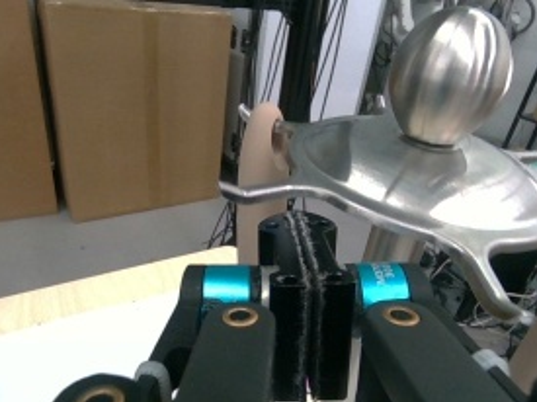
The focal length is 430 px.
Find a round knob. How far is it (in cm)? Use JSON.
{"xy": [450, 79], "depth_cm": 11.1}
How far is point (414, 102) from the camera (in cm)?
11.6
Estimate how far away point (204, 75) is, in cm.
184.7
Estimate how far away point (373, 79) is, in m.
2.772
